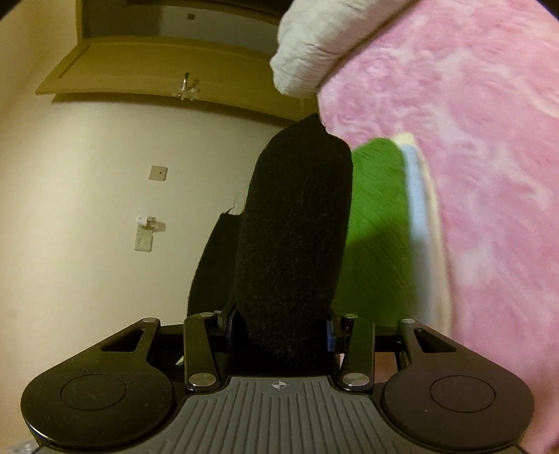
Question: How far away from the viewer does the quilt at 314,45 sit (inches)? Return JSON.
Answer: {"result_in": 20}

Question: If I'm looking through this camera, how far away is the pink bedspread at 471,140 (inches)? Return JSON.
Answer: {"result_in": 11}

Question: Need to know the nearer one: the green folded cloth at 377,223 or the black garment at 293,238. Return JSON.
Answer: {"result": "black garment"}

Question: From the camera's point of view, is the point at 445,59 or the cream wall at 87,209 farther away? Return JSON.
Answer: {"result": "cream wall at 87,209"}

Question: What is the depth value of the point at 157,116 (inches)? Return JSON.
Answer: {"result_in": 47}

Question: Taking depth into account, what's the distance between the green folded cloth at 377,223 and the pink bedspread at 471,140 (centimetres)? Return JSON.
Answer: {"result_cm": 19}

